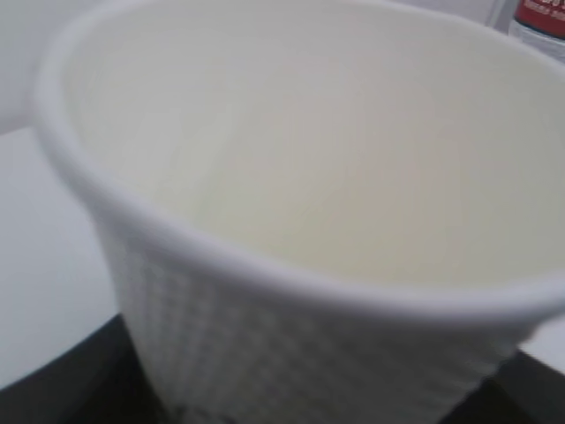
- From the viewpoint of this shot, is the point at (10, 45) under 23 inches away?
- Yes
- Estimate the camera's range to the point at (35, 219).
- 9.5 inches
- So how far away from us is the point at (64, 264) in this picture?
- 8.6 inches
- dist the point at (35, 219) to the point at (19, 188)?
- 1.3 inches
- Judging from the image, how far is the point at (10, 45) from the point at (24, 410)?
- 12.5 inches
- Where along the depth axis is the point at (35, 402), counting from the camera?
- 2.5 inches
- Find the distance between the point at (43, 182) and the camera.
- 10.5 inches
- What's the depth to the point at (24, 410)?
- 2.5 inches
